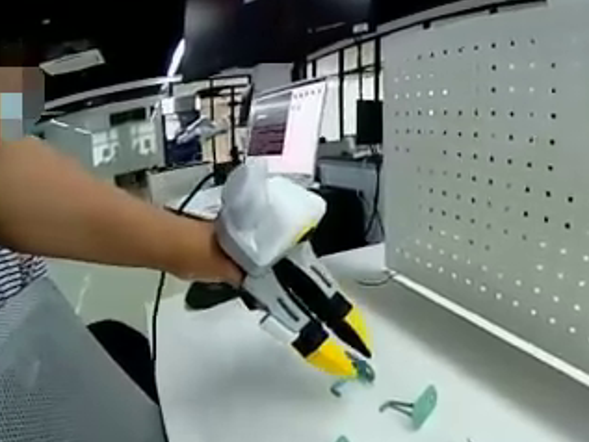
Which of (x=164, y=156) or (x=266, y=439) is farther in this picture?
(x=164, y=156)

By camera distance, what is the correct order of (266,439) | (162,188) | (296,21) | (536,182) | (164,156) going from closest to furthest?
(266,439)
(536,182)
(296,21)
(162,188)
(164,156)

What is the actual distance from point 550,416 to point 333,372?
0.20m

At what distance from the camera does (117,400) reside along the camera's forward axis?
0.31 m

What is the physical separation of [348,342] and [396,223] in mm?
270

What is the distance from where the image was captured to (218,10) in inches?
35.41

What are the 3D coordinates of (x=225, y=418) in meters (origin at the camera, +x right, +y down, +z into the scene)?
(-0.073, 0.176, 0.330)

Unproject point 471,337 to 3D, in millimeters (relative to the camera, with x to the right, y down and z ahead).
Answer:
(202, 133, 407)

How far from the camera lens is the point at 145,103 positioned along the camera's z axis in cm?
565.1

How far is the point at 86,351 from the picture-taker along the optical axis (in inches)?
12.07

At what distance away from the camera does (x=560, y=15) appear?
0.887 feet

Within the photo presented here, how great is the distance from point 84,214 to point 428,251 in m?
0.42

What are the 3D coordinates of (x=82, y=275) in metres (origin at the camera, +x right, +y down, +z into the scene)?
(-2.258, 0.435, 3.677)

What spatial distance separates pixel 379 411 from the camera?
1.022 ft

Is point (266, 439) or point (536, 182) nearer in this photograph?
point (266, 439)

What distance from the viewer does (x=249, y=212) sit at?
295mm

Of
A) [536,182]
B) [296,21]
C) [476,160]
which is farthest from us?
[296,21]

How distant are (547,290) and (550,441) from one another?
158 mm

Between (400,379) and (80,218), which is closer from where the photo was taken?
(80,218)

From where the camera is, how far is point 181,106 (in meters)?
5.43

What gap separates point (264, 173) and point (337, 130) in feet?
16.56

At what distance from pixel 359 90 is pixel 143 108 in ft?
10.52

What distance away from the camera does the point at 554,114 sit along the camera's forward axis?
0.30m
